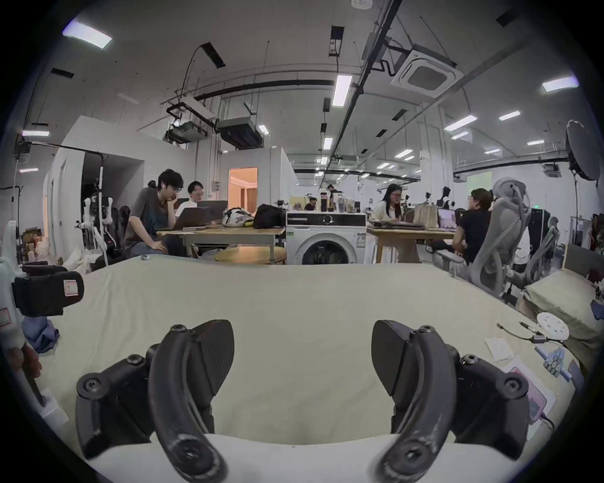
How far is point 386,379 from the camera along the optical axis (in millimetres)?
74

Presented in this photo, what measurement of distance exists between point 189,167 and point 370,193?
736.1 cm

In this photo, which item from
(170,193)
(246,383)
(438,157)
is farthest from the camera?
(438,157)

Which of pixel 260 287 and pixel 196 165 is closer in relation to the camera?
pixel 260 287

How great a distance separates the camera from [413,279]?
715 mm

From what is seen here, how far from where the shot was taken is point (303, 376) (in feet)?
0.874

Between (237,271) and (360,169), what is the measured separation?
27.207 ft

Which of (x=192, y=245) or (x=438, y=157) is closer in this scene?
(x=192, y=245)

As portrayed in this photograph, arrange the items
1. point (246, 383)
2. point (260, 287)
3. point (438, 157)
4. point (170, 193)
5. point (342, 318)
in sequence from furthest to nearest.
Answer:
1. point (438, 157)
2. point (170, 193)
3. point (260, 287)
4. point (342, 318)
5. point (246, 383)

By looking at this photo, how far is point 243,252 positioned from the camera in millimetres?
1847

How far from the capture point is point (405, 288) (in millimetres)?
632

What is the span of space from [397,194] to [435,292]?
168.5 cm

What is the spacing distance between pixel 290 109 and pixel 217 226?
6.831m

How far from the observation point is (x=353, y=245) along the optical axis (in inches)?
49.80

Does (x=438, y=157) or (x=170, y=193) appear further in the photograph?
(x=438, y=157)

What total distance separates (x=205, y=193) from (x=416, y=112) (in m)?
8.374

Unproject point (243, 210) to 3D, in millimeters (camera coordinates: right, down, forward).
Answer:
(-445, -234, 1292)

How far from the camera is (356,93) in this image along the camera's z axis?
9.770 ft

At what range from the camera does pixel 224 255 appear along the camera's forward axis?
1.664 m

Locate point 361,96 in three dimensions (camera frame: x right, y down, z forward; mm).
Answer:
(2098, -5142, 4728)

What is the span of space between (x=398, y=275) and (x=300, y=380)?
2.316 ft

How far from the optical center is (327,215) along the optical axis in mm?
1235

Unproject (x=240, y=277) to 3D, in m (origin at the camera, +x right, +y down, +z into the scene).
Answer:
(-0.276, 0.159, 0.764)
